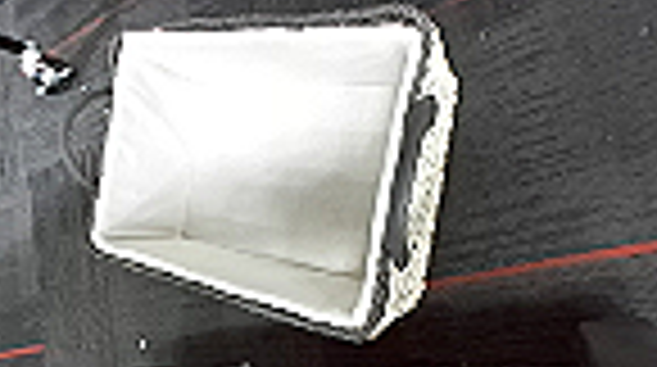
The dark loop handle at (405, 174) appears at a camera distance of 0.31 meters.
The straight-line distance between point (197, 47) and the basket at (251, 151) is 0.17 meters.
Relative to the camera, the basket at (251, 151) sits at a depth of 0.59 meters.
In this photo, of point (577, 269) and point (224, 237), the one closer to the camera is point (577, 269).
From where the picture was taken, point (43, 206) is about 0.82 meters away.
